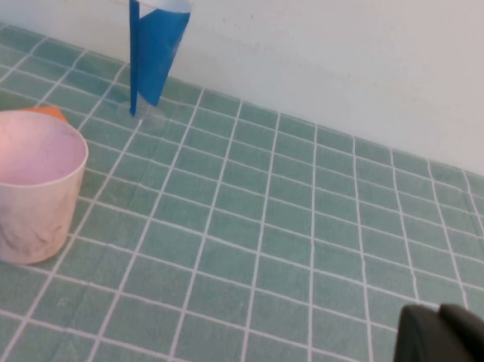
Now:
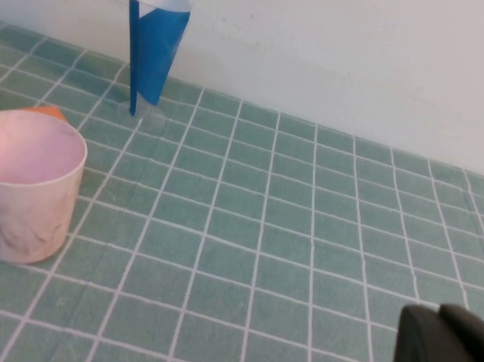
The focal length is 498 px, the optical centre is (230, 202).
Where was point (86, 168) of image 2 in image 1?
[87, 168]
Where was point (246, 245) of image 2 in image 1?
[247, 245]
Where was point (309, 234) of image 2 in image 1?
[308, 235]
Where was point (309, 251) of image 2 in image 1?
[309, 252]
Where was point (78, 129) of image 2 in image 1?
[78, 129]
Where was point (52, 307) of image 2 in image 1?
[53, 308]
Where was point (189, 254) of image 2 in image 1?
[189, 254]
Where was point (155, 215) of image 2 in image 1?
[155, 216]
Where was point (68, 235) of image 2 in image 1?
[69, 235]
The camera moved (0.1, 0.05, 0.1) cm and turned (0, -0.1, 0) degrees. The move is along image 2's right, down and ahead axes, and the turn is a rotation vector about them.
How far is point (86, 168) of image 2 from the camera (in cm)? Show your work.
Same point in image 1: (87, 168)
Lens distortion: small
Corrected for the turn = (87, 168) rotated by (0, 0.1, 0) degrees = (88, 168)
Disparity in x = 88 - 86 = 2 px, too small to triangulate
Depth: about 45.8 cm
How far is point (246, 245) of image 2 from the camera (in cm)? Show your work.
Same point in image 1: (247, 245)
Lens distortion: small
Corrected for the turn = (247, 245) rotated by (0, 0.1, 0) degrees = (248, 245)
Disparity in x = 248 - 246 = 2 px, too small to triangulate
Depth: about 44.5 cm
